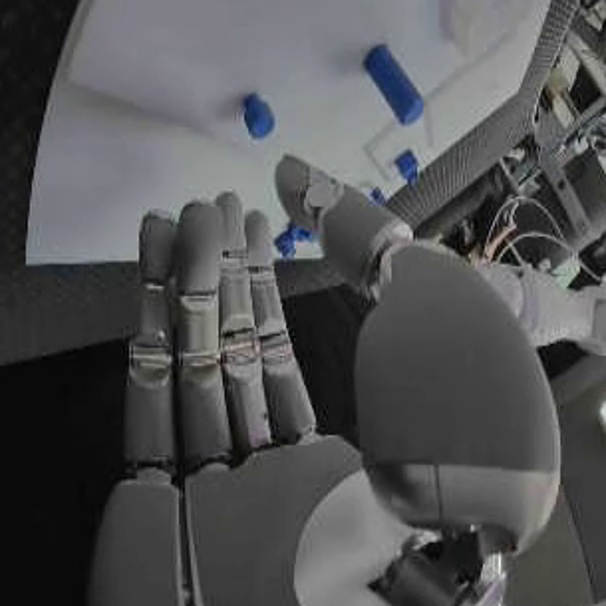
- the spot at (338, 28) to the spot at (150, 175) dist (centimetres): 11.7
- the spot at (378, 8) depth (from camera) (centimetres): 9.8
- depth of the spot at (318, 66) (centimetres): 11.7
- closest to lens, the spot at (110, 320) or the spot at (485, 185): spot at (110, 320)
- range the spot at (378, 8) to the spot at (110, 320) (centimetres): 30.6
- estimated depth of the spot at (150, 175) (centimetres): 12.8
